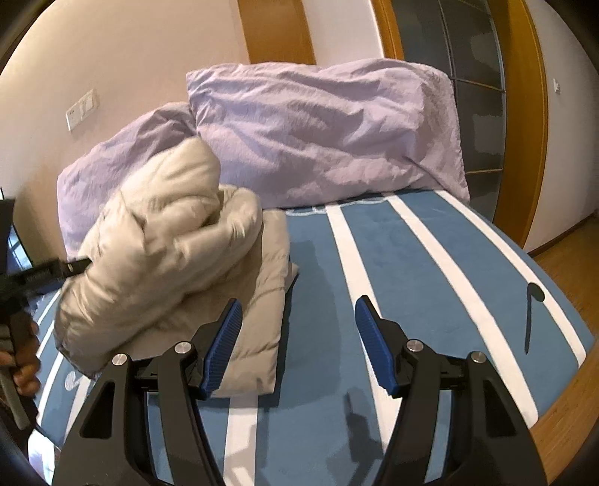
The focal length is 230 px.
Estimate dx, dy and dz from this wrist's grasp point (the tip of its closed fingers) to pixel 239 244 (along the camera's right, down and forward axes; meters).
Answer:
(-0.052, -0.036, 0.065)

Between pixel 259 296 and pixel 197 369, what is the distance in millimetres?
135

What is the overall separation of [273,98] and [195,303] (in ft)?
1.30

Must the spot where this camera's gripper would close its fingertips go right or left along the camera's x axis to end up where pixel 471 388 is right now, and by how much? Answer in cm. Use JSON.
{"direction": "right", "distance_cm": 5.4}

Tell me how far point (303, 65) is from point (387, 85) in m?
0.20

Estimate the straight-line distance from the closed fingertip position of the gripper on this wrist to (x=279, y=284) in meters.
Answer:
0.08

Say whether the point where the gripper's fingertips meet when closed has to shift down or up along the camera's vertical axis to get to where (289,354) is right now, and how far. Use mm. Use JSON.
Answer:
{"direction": "down", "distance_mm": 75}

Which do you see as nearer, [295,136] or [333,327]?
[333,327]

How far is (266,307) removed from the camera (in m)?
0.19

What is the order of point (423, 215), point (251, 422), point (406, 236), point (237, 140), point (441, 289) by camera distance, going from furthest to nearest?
point (237, 140)
point (423, 215)
point (406, 236)
point (441, 289)
point (251, 422)

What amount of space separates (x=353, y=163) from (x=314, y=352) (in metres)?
0.37

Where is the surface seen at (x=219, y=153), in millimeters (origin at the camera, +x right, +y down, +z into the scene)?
(-166, -187, 434)

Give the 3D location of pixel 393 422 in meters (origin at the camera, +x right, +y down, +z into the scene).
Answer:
(0.077, 0.146, 0.133)

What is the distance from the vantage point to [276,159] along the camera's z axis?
421mm

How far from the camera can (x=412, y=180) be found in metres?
0.45

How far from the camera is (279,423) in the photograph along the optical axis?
15.2 cm

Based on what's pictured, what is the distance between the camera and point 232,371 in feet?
0.53

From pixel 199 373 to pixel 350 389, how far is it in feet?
0.51

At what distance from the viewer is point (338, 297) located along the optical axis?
265mm

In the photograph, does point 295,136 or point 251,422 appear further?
point 295,136

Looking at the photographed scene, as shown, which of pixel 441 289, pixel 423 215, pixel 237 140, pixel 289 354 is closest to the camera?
pixel 289 354

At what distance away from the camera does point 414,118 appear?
384mm

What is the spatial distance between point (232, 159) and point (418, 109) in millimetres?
409

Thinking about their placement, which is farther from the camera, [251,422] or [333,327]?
[333,327]

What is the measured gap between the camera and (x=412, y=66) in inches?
14.73

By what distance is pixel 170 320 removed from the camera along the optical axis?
16.5cm

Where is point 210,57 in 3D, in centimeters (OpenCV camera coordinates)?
(-22.8, -48.3, 41.9)
